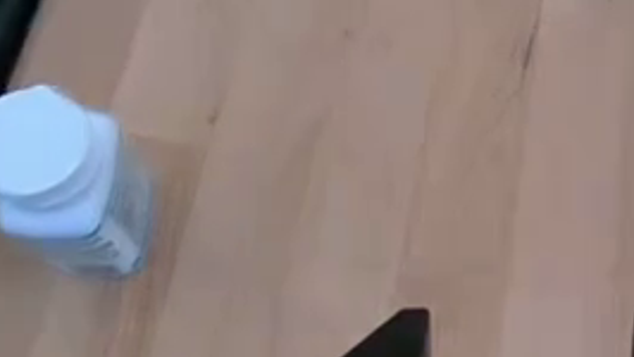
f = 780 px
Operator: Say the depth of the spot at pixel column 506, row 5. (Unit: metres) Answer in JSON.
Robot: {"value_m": 0.388}
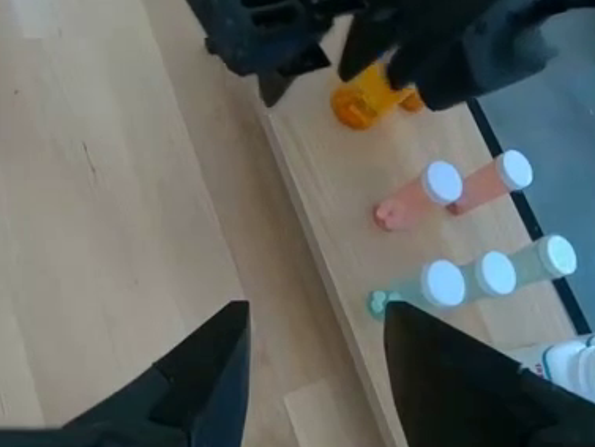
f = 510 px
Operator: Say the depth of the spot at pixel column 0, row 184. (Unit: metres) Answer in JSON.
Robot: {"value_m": 0.302}
